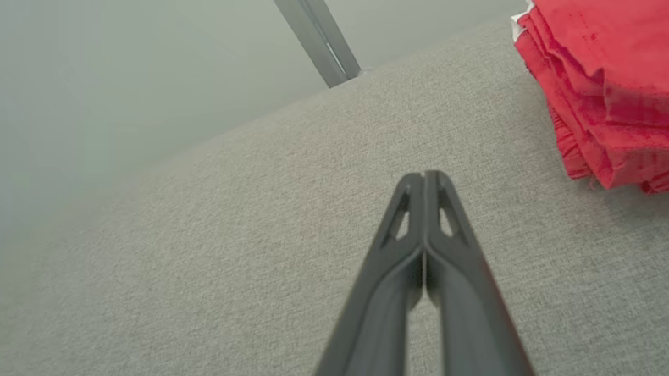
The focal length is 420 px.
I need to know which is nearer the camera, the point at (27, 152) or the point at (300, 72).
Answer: point at (300, 72)
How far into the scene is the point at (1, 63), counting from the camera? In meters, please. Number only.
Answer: 0.831
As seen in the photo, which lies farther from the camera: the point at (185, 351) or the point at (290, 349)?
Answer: point at (185, 351)
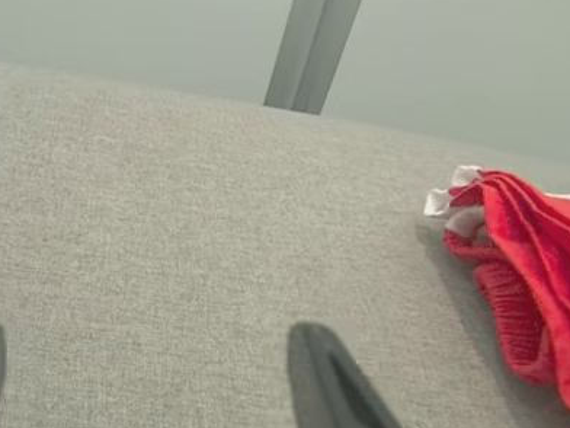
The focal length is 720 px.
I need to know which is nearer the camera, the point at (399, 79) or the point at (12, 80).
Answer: point at (12, 80)
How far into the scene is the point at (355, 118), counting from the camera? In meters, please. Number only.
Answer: 0.827
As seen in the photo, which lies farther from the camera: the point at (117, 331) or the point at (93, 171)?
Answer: point at (93, 171)
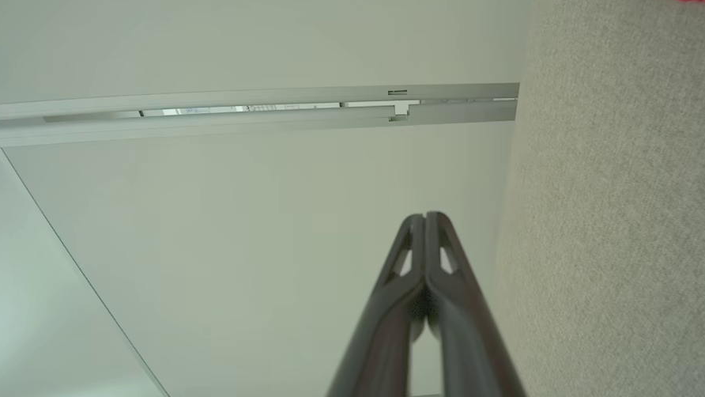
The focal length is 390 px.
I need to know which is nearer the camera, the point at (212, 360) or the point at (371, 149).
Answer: point at (371, 149)
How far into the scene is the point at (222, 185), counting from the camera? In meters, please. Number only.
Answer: 0.842
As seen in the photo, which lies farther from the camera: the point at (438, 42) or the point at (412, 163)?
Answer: point at (412, 163)
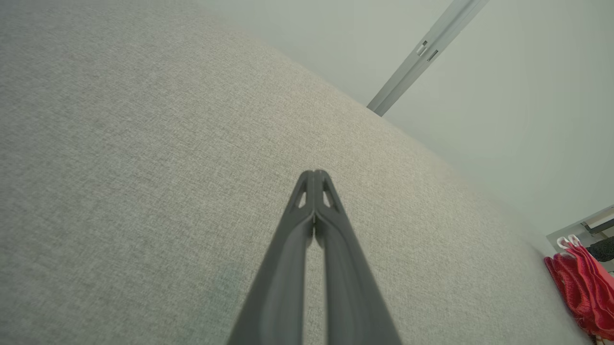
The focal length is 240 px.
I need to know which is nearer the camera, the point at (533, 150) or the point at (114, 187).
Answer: point at (114, 187)
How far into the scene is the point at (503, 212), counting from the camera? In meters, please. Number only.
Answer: 0.455
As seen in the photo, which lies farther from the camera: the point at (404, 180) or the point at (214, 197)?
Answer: point at (404, 180)
